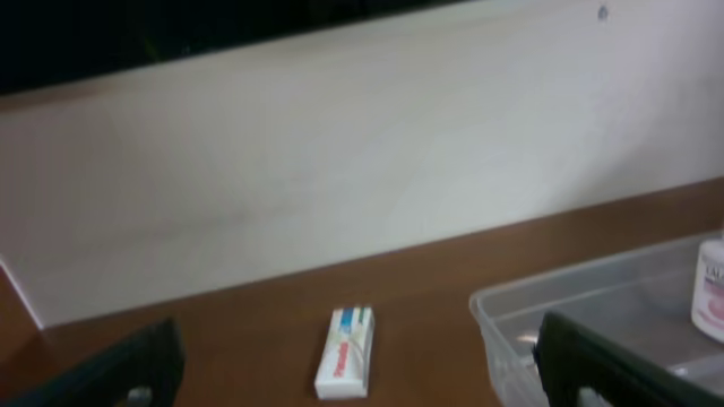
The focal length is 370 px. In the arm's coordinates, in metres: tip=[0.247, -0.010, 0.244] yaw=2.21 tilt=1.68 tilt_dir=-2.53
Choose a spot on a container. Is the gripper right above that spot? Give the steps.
Container: pixel (622, 293)
Going straight down, the gripper lands: below the picture
Offset right in the picture ≈ 0.234 m
Offset up in the picture ≈ 0.238 m
Picture right, in the arm's axes = (cos(yaw), sin(yaw)) = (cos(2.21), sin(2.21)) = (-0.597, 0.803)
Picture up, in the arm's axes = (-sin(yaw), cos(yaw)) = (-0.803, -0.597)
Move = offset right × picture right + offset up × picture up = 0.234 × (-0.597, 0.803) + 0.238 × (-0.803, -0.597) = (-0.331, 0.046) m
Target = tip + move = (0.247, -0.010) + (-0.331, 0.046) = (-0.084, 0.036) m
Length of the move = √((-0.331)² + 0.046²) = 0.334 m
Lined up (within 0.02 m)? 0.334 ≥ 0.02, so no
